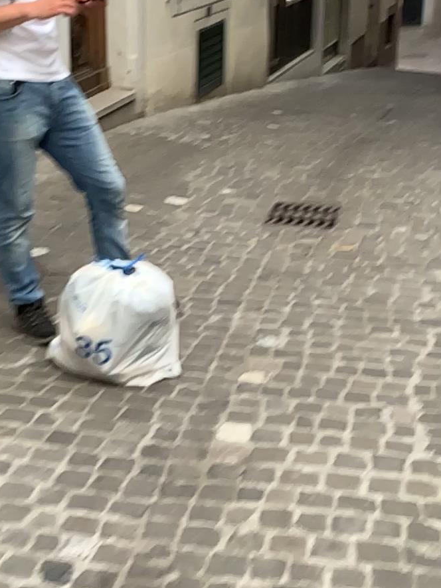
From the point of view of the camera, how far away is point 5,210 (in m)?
3.68

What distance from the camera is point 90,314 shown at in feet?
11.1

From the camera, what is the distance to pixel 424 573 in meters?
2.50

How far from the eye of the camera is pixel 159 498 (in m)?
2.84

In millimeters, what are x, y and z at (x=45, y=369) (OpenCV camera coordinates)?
(-596, 256, 3623)

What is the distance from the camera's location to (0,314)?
407cm

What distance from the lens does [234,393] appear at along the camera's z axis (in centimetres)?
346

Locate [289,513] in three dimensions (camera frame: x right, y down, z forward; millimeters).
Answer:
(178, 566, 2758)

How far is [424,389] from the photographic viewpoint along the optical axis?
11.4 ft

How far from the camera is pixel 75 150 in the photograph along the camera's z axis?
3726 millimetres

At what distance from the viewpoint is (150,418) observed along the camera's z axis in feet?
10.8
